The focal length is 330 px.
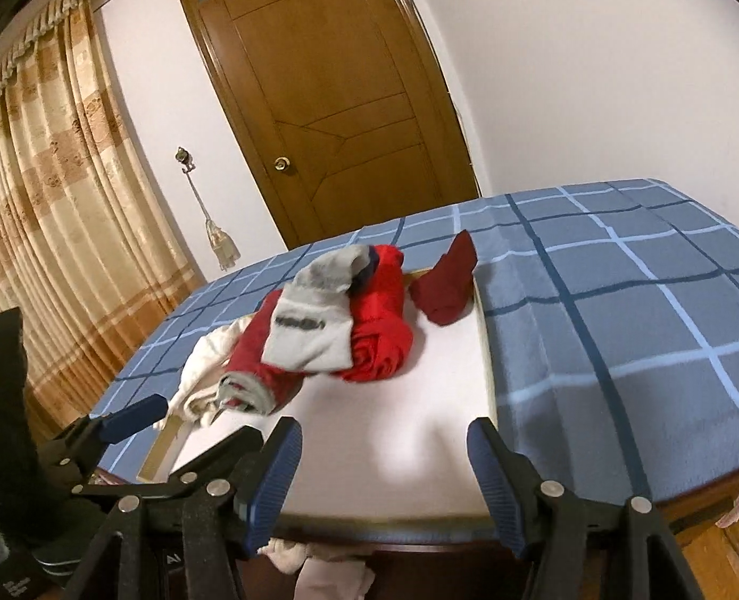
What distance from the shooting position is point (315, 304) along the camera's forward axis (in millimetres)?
217

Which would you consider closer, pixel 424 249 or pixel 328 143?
pixel 424 249

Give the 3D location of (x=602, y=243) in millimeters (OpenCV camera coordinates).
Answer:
(237, -66, 273)

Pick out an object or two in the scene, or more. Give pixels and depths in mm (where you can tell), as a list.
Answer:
- curtain (44, 211)
- blue checked cloth (645, 302): 184 mm
- cream cloth (204, 360): 260 mm

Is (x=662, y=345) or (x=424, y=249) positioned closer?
(x=662, y=345)

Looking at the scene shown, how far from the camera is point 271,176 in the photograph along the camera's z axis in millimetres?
1122

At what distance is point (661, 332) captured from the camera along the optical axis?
0.15 m

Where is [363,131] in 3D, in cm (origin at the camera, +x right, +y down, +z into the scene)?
(-2.5, -61.7, 108.4)

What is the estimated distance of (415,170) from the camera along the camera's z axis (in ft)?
3.84

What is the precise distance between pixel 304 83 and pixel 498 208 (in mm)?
928

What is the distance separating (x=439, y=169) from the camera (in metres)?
1.18

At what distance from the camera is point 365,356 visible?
0.22 meters

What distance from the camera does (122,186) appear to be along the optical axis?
0.93m

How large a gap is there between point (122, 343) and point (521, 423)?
5.274 feet

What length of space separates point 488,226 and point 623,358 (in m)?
0.28

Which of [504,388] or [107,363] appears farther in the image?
[107,363]

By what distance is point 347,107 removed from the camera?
103.4 cm

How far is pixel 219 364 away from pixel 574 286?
30.9 centimetres
